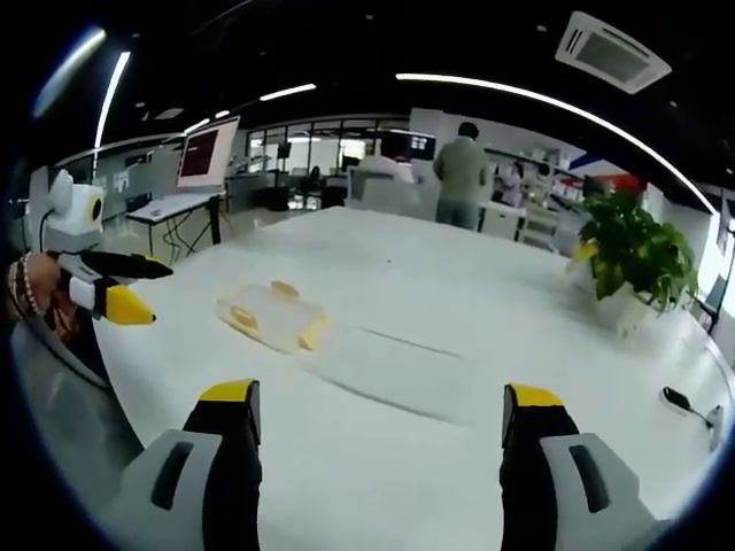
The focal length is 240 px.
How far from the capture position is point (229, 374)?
0.23 m

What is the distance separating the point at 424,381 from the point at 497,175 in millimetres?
5086

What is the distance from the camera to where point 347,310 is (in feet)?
1.27

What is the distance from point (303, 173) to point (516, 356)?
581.5 cm

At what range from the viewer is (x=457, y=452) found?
181 millimetres

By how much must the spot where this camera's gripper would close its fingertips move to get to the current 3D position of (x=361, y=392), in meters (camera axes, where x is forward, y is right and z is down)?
(0.120, -0.028, 0.068)

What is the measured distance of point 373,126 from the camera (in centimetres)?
475.2

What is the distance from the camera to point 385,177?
1.85m

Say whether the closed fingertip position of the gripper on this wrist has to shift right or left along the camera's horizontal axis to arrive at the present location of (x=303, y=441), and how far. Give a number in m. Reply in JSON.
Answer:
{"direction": "left", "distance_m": 0.079}

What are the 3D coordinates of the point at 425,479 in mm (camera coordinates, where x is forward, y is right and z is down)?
(157, 43, 175)

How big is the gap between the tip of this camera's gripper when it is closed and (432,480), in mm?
130

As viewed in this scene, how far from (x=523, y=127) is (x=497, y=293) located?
18.867 ft

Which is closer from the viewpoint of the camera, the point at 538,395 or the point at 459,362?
the point at 538,395

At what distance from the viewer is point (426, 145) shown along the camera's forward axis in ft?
9.94

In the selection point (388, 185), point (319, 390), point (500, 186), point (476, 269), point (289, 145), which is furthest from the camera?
point (289, 145)

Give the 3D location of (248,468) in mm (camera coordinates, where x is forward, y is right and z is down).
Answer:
(54, -42, 63)

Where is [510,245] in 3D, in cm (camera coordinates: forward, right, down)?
(92.0, 57.2, -14.7)

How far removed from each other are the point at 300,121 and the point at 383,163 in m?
4.43

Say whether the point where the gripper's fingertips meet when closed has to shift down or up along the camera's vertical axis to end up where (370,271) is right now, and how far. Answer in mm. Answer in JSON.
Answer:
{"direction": "up", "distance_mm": 73}

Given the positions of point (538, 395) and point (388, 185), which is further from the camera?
point (388, 185)

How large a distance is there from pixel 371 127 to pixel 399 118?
666 mm

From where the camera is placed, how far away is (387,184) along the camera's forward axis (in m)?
1.47

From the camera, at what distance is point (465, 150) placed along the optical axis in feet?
6.84

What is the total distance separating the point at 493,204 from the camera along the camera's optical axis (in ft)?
9.08

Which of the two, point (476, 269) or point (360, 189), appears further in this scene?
point (360, 189)

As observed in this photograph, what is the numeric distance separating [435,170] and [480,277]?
7.196 feet

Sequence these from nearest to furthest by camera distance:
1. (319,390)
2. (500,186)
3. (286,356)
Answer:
1. (319,390)
2. (286,356)
3. (500,186)
